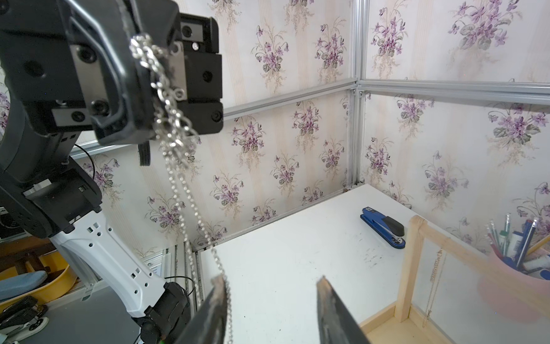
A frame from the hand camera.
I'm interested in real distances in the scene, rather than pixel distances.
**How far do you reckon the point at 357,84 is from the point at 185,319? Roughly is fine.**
0.85 m

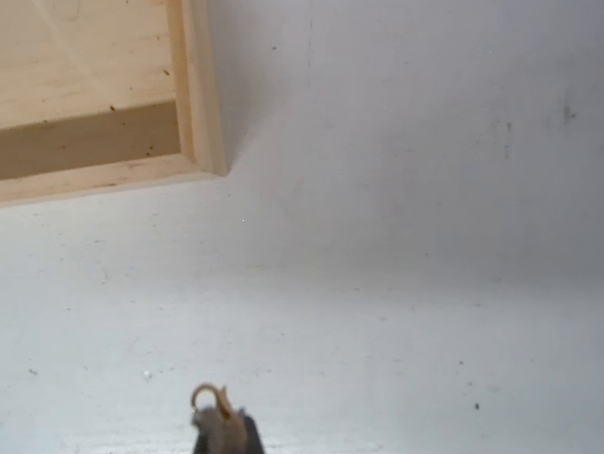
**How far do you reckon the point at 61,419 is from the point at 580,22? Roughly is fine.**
0.23 m

